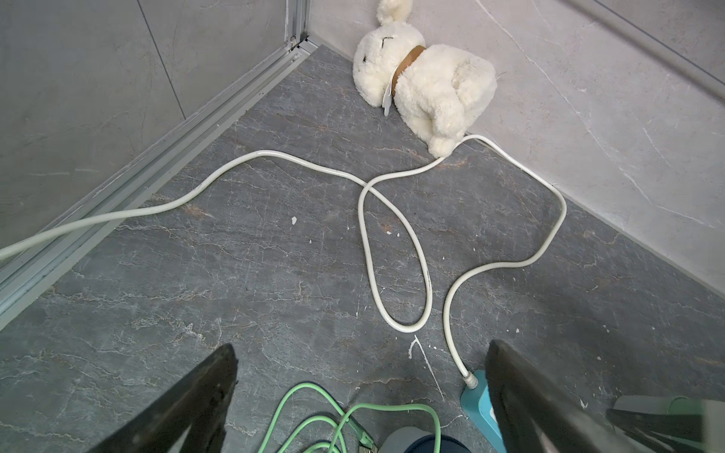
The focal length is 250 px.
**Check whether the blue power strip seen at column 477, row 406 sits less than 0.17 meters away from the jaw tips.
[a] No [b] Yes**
a

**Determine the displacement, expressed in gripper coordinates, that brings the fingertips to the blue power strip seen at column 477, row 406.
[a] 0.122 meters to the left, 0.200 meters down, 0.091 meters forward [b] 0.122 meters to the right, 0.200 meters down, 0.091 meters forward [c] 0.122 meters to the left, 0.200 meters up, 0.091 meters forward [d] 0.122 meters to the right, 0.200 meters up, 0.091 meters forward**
b

